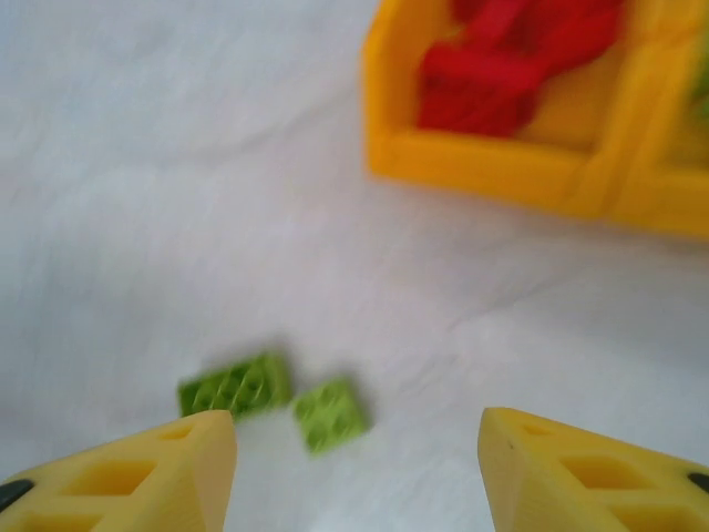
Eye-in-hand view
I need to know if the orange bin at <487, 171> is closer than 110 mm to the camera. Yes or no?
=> No.
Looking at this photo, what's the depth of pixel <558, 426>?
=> Depth: 79 mm.
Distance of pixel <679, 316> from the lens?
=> It's about 203 mm away.
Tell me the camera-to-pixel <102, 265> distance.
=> About 328 mm.
